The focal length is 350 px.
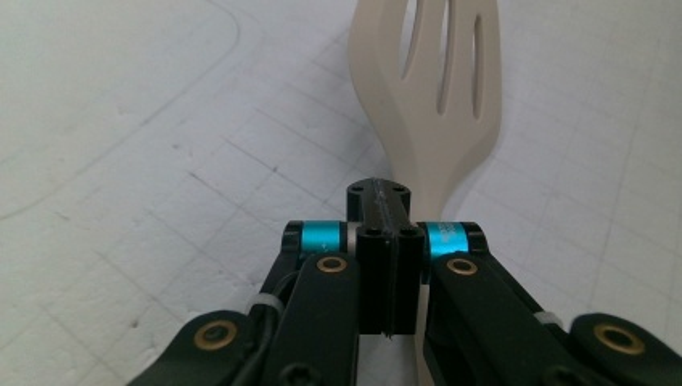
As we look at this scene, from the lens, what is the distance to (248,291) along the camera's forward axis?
0.363ft

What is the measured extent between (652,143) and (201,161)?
0.196 meters

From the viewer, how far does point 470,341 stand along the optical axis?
0.052 m

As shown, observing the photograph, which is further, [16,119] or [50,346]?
[16,119]

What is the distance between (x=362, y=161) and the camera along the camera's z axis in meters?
0.139

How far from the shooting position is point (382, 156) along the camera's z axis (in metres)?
0.141

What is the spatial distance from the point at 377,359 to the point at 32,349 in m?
0.098

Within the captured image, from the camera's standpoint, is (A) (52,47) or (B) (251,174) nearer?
(B) (251,174)

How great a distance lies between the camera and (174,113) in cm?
14.3

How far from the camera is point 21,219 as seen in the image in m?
0.116

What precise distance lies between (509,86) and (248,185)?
0.131 meters

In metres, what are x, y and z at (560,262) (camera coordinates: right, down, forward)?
(0.078, 0.025, 0.124)

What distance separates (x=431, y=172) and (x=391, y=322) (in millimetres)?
56

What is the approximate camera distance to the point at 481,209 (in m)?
0.132

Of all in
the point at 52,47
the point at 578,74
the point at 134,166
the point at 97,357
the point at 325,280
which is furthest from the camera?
the point at 578,74

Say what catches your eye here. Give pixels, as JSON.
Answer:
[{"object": "blade", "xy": [438, 103]}]

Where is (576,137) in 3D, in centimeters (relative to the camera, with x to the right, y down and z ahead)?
(10.5, -2.5, 15.5)

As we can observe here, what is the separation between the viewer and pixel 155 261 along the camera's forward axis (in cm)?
11.3
